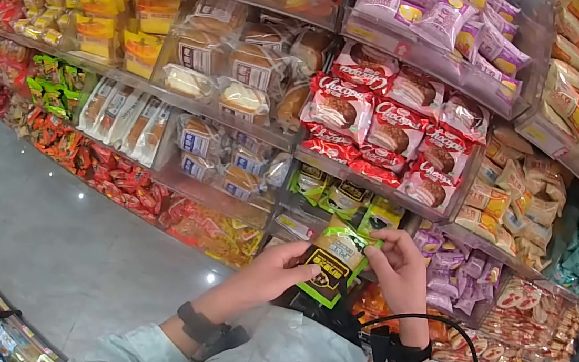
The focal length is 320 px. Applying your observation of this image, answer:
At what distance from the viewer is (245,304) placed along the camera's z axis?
419 millimetres

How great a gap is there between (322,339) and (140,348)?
0.858 ft

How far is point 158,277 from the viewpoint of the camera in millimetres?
1406

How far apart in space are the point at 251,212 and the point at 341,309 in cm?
41.2

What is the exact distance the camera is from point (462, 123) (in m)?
0.457

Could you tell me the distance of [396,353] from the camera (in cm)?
41.4

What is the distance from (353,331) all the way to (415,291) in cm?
14.2

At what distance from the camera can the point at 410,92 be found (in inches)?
18.23

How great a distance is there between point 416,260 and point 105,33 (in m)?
0.737

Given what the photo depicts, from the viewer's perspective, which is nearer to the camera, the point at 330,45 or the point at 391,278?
the point at 391,278

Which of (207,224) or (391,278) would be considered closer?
(391,278)

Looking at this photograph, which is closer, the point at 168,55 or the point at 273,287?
the point at 273,287

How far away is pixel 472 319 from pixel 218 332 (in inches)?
26.34

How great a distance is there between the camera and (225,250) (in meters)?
0.854

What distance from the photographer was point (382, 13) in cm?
36.5

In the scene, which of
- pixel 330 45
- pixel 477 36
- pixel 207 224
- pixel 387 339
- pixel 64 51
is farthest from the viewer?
pixel 207 224

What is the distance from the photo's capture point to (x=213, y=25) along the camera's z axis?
1.647 feet

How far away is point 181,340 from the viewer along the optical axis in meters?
0.380

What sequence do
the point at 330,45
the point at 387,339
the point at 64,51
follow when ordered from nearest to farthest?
the point at 387,339 < the point at 330,45 < the point at 64,51

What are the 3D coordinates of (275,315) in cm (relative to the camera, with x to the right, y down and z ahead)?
(-1.5, 19.6, 44.5)

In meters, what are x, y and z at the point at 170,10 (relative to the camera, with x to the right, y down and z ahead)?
(-0.235, -0.354, 0.569)

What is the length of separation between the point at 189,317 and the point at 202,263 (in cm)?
112.9

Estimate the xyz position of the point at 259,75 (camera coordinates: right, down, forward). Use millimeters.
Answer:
(-47, -177, 524)
